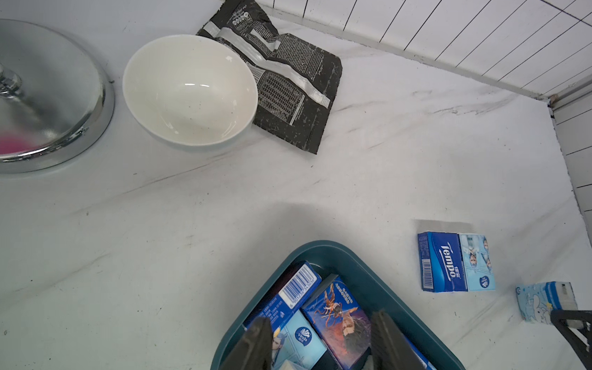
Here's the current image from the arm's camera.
further back: the dark teal storage box near (x=331, y=249) or the light blue packet near (x=540, y=301): light blue packet
the spot at (x=228, y=57) z distance from camera (cm): 27
the spot at (x=504, y=30) vs the dark blue packet near (x=442, y=261) closest: dark blue packet near (x=442, y=261)
range the black-and-silver pouch near (x=287, y=75) to the dark blue packet near (x=442, y=261) (cm): 30
the white bowl near (x=189, y=90) to the dark teal storage box near (x=331, y=249) dist (cm): 23
farther from viewpoint the spot at (x=278, y=39) vs the white bowl near (x=189, y=90): spot at (x=278, y=39)
